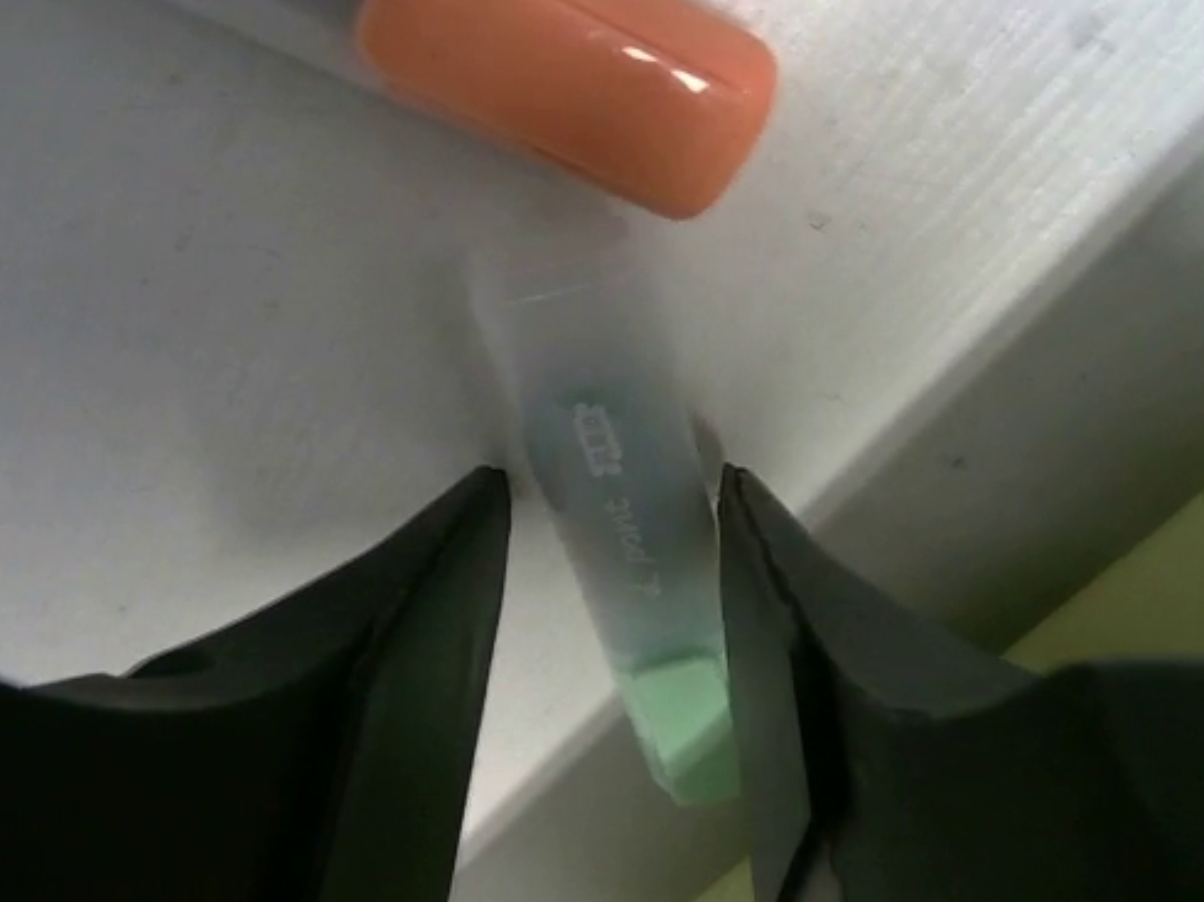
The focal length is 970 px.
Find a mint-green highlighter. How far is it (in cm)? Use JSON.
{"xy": [583, 357], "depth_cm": 13.6}
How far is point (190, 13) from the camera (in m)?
0.105
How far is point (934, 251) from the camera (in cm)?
13.6
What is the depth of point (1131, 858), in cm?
3.2
